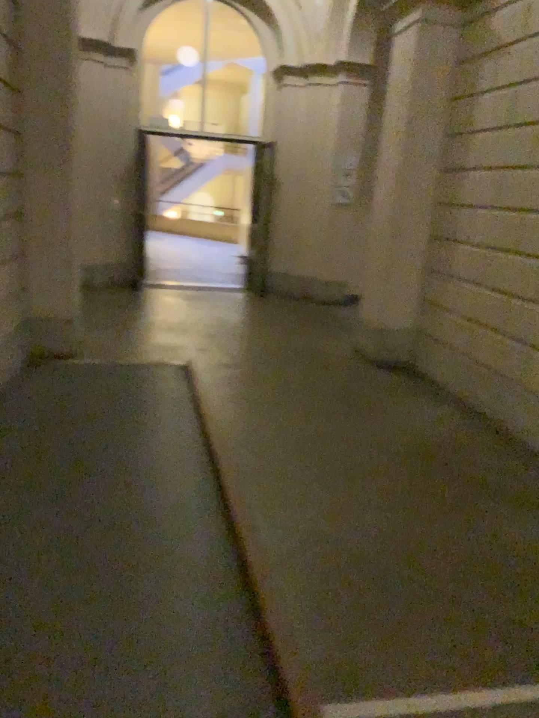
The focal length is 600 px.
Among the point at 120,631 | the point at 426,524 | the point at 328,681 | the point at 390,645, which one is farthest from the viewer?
the point at 426,524

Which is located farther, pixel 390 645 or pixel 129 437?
pixel 129 437

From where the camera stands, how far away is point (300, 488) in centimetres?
312

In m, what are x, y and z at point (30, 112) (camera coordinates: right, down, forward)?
(-1.70, -1.71, 4.32)

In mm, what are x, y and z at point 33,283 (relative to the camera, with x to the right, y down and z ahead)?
(-1811, -524, 4652)

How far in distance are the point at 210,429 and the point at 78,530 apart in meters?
1.53

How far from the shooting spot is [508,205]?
4.13m

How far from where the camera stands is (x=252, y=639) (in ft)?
5.11

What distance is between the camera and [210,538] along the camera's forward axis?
2.09 meters

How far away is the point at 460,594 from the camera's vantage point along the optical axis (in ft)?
7.79

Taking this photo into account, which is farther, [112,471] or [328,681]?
[112,471]

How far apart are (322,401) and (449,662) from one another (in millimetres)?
2551

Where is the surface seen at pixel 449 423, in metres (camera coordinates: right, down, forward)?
(1.27, 0.51, 4.23)

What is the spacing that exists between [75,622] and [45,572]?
0.30 meters

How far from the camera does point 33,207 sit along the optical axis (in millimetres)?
4492

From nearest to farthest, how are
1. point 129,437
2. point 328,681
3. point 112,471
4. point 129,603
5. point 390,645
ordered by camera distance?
point 129,603 < point 328,681 < point 390,645 < point 112,471 < point 129,437

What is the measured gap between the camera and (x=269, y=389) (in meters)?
4.60

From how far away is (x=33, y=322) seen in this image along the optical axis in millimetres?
4695

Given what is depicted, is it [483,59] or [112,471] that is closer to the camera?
[112,471]

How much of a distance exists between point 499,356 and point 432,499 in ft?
5.00

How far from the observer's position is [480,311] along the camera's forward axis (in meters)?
4.48

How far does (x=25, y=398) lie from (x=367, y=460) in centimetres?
211

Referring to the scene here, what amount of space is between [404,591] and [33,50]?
426cm
